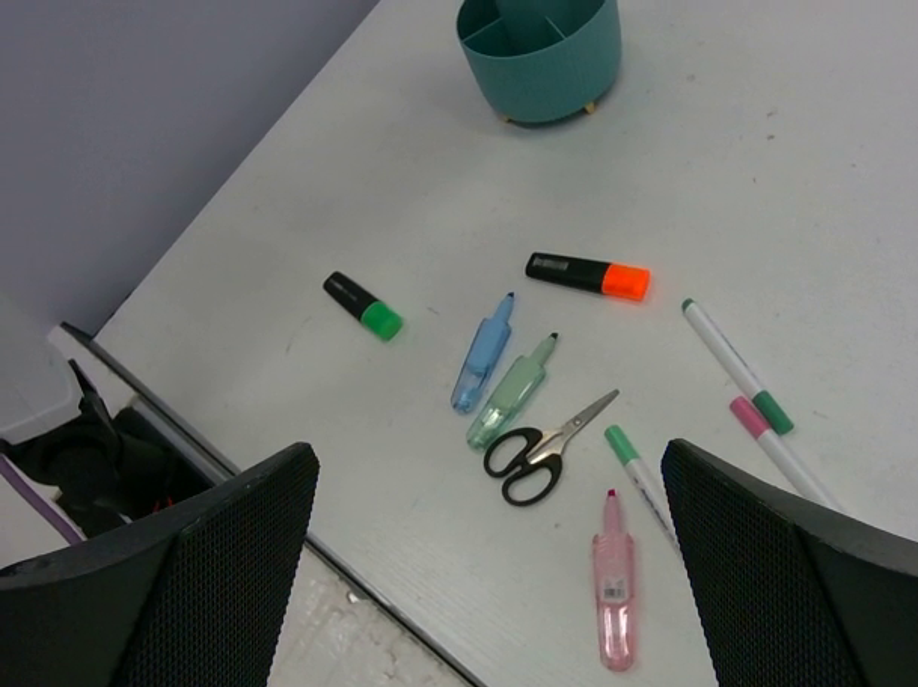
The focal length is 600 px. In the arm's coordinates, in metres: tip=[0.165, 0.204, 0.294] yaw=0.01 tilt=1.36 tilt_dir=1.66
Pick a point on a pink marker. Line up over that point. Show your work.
Pink marker: at (614, 571)
Going straight down, the gripper lands at: (635, 580)
Error right in the picture ≈ -0.012 m
Error up in the picture ≈ 0.006 m
Picture right, in the arm's axes = (cos(yaw), sin(yaw)) = (cos(0.01), sin(0.01)) = (1.000, 0.010)
Picture up, in the arm's axes = (-sin(yaw), cos(yaw)) = (-0.010, 1.000)
Move = error right × picture right + error up × picture up = -0.012 × (1.000, 0.010) + 0.006 × (-0.010, 1.000) = (-0.012, 0.006) m
New position = tip + move = (0.165, 0.204) + (-0.012, 0.006) = (0.153, 0.210) m
Distance to move = √((-0.012)² + 0.006²) = 0.013 m
Lined up before moving (within 0.02 m)? 0.013 < 0.02, so yes
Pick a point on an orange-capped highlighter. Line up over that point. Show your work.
Orange-capped highlighter: at (600, 277)
Going straight down, the gripper lands at: (635, 580)
Error right in the picture ≈ -0.002 m
Error up in the picture ≈ 0.232 m
Picture right, in the arm's axes = (cos(yaw), sin(yaw)) = (cos(0.01), sin(0.01)) = (1.000, 0.010)
Picture up, in the arm's axes = (-sin(yaw), cos(yaw)) = (-0.010, 1.000)
Move = error right × picture right + error up × picture up = -0.002 × (1.000, 0.010) + 0.232 × (-0.010, 1.000) = (-0.004, 0.232) m
New position = tip + move = (0.165, 0.204) + (-0.004, 0.232) = (0.161, 0.436) m
Distance to move = √((-0.004)² + 0.232²) = 0.232 m
Lined up before moving (within 0.02 m)? 0.232 ≥ 0.02, so no
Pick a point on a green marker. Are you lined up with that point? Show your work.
Green marker: at (523, 377)
Going straight down, the gripper lands at: (635, 580)
Error right in the picture ≈ -0.070 m
Error up in the picture ≈ 0.156 m
Picture right, in the arm's axes = (cos(yaw), sin(yaw)) = (cos(0.01), sin(0.01)) = (1.000, 0.010)
Picture up, in the arm's axes = (-sin(yaw), cos(yaw)) = (-0.010, 1.000)
Move = error right × picture right + error up × picture up = -0.070 × (1.000, 0.010) + 0.156 × (-0.010, 1.000) = (-0.072, 0.155) m
New position = tip + move = (0.165, 0.204) + (-0.072, 0.155) = (0.093, 0.359) m
Distance to move = √((-0.072)² + 0.155²) = 0.171 m
Lined up (within 0.02 m)? 0.171 ≥ 0.02, so no
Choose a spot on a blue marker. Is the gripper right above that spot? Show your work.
Blue marker: at (493, 332)
Going straight down, the gripper lands at: (635, 580)
Error right in the picture ≈ -0.094 m
Error up in the picture ≈ 0.200 m
Picture right, in the arm's axes = (cos(yaw), sin(yaw)) = (cos(0.01), sin(0.01)) = (1.000, 0.010)
Picture up, in the arm's axes = (-sin(yaw), cos(yaw)) = (-0.010, 1.000)
Move = error right × picture right + error up × picture up = -0.094 × (1.000, 0.010) + 0.200 × (-0.010, 1.000) = (-0.096, 0.199) m
New position = tip + move = (0.165, 0.204) + (-0.096, 0.199) = (0.069, 0.403) m
Distance to move = √((-0.096)² + 0.199²) = 0.221 m
Lined up (within 0.02 m)? 0.221 ≥ 0.02, so no
